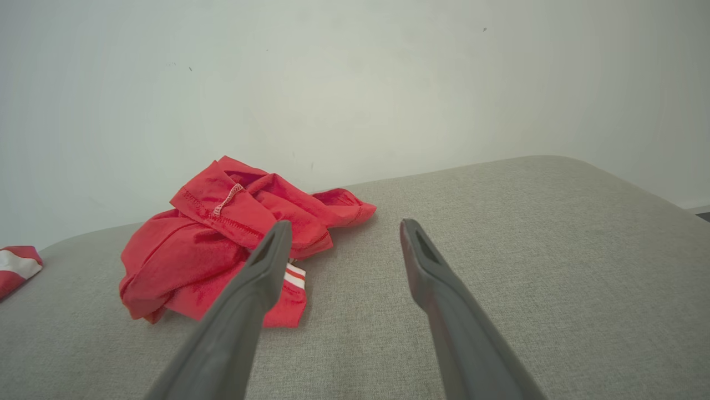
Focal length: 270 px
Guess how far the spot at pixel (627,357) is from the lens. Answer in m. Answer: Its depth is about 0.161 m.
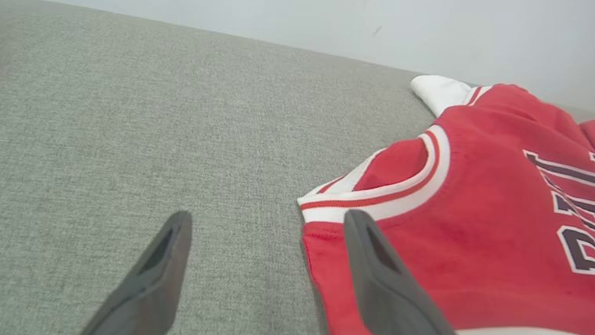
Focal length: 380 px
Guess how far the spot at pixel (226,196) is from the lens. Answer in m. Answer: Its depth is about 0.192 m.
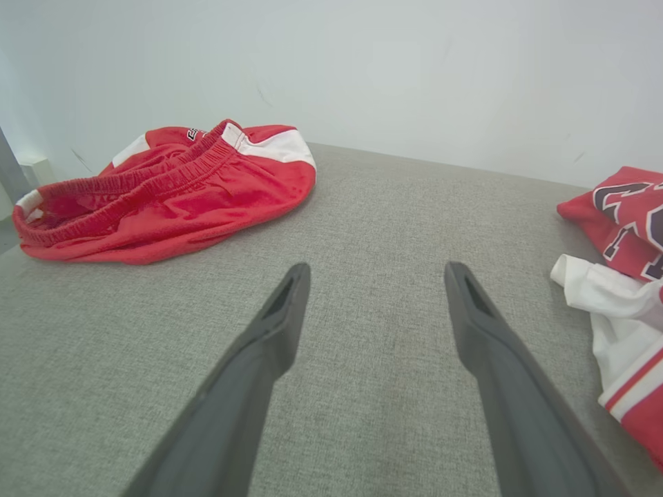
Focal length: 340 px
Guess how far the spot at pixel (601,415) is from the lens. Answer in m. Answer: Its depth is about 0.158 m.
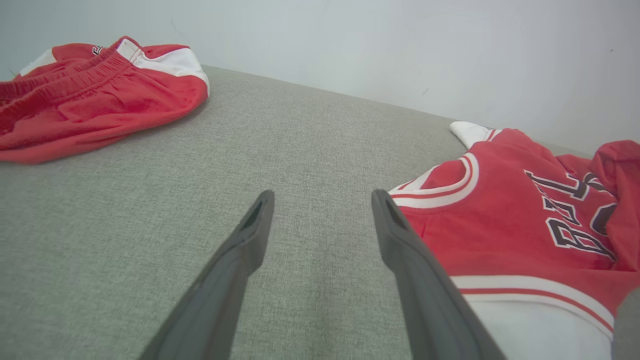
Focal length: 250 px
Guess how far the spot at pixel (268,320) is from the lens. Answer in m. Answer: Its depth is about 0.139 m.
